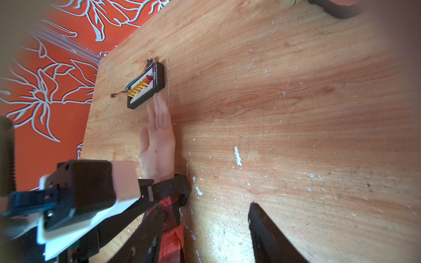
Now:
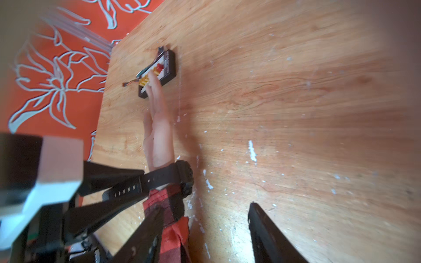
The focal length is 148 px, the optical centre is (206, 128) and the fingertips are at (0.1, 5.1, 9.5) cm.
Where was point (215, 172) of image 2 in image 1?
[204, 179]
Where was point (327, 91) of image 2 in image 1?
[300, 99]
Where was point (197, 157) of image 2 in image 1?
[187, 164]
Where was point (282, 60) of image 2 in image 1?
[261, 72]
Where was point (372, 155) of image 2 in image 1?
[338, 154]
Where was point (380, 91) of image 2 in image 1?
[341, 99]
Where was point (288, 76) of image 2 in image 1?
[266, 86]
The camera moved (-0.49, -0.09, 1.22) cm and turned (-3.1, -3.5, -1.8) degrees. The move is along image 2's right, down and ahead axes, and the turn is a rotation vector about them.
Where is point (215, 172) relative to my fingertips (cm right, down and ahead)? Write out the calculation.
In image 1: (204, 179)
Lens distortion: small
With the camera's turn undone = (204, 179) rotated by (3.1, 3.5, 1.8) degrees = (212, 170)
Shift in x = 212 − 215 = -3 px, too small to triangulate
Estimated depth ≈ 24.0 cm
Right of the camera ≈ 1.5 cm
Down from the camera ≈ 6.8 cm
Offset = (right, down, depth) − fingertips = (1.5, 6.8, 24.0) − (0.1, 5.1, 9.5) = (1.4, 1.7, 14.5) cm
Is that point where the fingertips would close? no
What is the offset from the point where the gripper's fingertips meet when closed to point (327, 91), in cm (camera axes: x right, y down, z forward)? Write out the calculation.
In image 1: (300, 99)
Lens distortion: small, but non-square pixels can throw off triangulation
Estimated depth ≈ 16.5 cm
Right of the camera ≈ 13.7 cm
Down from the camera ≈ -3.9 cm
Offset = (right, down, depth) − fingertips = (13.7, -3.9, 16.5) − (0.1, 5.1, 9.5) = (13.6, -9.0, 7.0) cm
Is that point where the fingertips would close? no
